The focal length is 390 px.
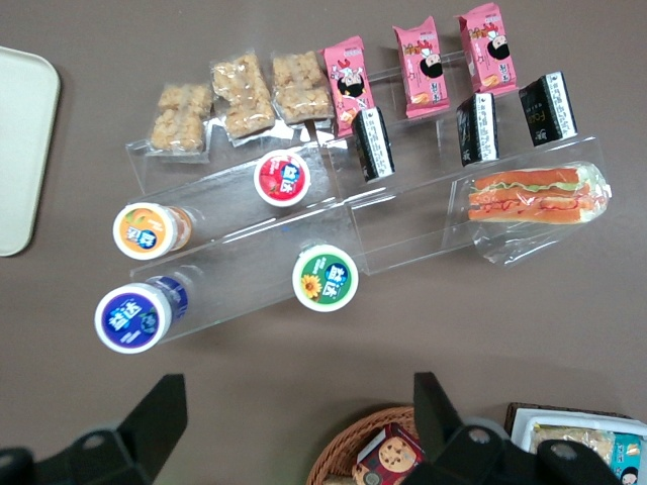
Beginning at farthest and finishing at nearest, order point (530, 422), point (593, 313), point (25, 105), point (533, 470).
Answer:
point (593, 313) → point (530, 422) → point (25, 105) → point (533, 470)

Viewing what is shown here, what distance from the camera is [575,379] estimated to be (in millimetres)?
596

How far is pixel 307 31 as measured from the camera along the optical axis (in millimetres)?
539

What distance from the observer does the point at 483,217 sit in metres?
0.398

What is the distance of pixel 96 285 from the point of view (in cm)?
52.6

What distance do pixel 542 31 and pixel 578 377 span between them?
0.527 m

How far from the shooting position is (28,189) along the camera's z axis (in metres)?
0.511

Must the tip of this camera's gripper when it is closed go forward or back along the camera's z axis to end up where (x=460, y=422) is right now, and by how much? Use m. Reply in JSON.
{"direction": "back", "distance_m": 0.048}

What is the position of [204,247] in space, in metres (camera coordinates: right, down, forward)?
(-0.168, 0.005, 0.531)

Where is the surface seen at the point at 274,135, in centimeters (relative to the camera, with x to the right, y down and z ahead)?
(-7.3, -14.7, 53.2)

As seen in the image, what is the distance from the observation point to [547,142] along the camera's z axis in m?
0.452

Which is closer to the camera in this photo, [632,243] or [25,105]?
[25,105]

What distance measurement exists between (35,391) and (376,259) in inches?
19.71

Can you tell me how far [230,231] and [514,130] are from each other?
1.416 ft

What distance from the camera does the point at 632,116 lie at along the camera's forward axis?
58.9cm

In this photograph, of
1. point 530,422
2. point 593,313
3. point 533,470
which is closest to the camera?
point 533,470

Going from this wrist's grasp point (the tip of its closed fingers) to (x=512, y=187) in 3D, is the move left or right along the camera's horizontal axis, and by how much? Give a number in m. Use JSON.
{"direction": "right", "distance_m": 0.185}

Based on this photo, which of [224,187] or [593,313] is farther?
[593,313]

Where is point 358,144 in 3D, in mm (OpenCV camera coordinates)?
(34, -109, 431)

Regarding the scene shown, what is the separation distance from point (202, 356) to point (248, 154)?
0.288 m

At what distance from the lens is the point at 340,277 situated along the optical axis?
1.059 feet

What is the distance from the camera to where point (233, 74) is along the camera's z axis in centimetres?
50.5

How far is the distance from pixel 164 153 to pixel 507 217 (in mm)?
400

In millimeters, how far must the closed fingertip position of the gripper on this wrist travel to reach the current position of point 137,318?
209

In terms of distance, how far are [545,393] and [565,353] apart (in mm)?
70

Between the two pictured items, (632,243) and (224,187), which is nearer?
(224,187)

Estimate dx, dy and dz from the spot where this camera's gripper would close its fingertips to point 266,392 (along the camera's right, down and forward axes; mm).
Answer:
(-78, 160, 398)
